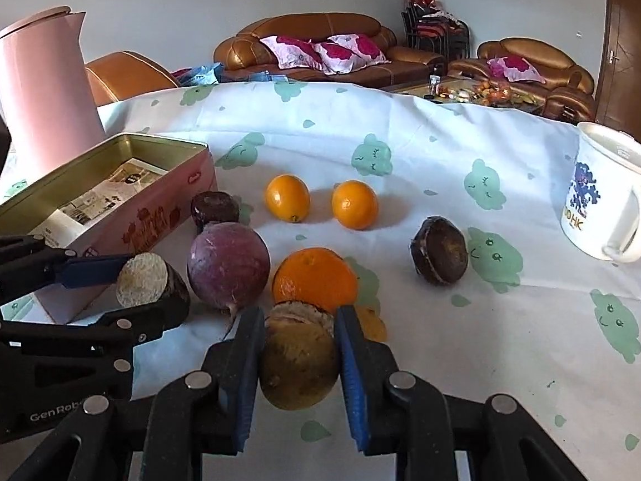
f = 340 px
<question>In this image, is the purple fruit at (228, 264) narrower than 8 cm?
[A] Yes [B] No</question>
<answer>A</answer>
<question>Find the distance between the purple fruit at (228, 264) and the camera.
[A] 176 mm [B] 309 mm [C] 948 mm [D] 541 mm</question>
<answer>A</answer>
